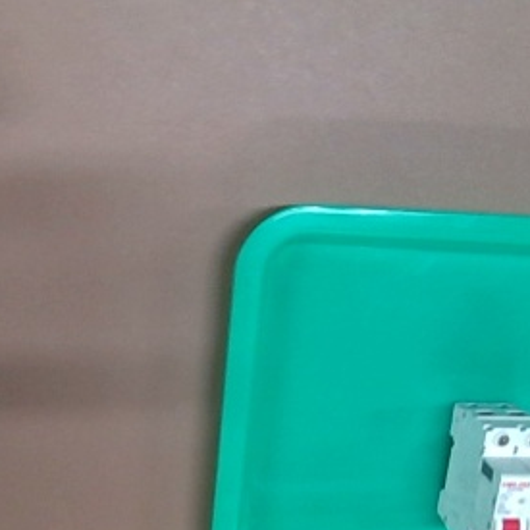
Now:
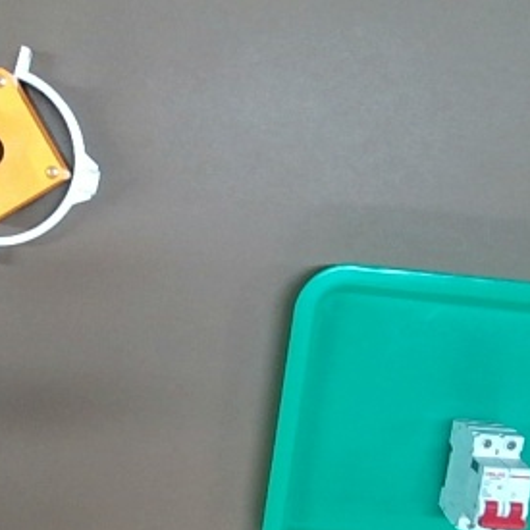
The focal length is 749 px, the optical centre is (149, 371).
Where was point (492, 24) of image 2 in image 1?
out of view
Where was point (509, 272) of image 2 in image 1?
[528, 204]
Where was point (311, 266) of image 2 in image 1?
[257, 209]
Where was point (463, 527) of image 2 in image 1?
out of view
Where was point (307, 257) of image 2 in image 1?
[252, 195]
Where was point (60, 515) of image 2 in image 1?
out of view
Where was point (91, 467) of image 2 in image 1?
out of view
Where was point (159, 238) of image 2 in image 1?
[44, 180]
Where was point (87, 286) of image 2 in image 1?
out of view
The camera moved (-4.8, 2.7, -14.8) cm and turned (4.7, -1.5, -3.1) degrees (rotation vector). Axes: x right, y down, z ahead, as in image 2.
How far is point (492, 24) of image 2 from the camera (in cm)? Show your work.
Match in image 1: out of view, so can't triangulate
Depth: about 50.4 cm
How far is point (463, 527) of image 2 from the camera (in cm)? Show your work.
Match in image 1: out of view, so can't triangulate
Depth: about 54.7 cm
